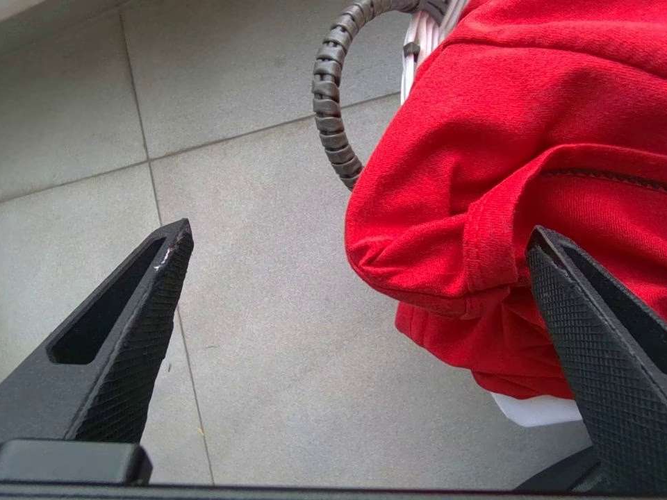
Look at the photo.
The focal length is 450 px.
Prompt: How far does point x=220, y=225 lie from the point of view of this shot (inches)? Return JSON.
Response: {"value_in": 27.3}

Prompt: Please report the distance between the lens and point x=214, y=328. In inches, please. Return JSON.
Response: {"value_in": 28.4}

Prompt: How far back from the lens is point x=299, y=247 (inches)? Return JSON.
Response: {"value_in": 25.8}

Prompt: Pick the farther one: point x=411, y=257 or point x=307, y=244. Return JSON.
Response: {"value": "point x=307, y=244"}

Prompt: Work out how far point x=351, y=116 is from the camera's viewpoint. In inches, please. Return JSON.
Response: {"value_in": 23.8}

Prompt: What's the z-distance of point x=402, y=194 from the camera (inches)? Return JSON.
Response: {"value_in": 6.1}

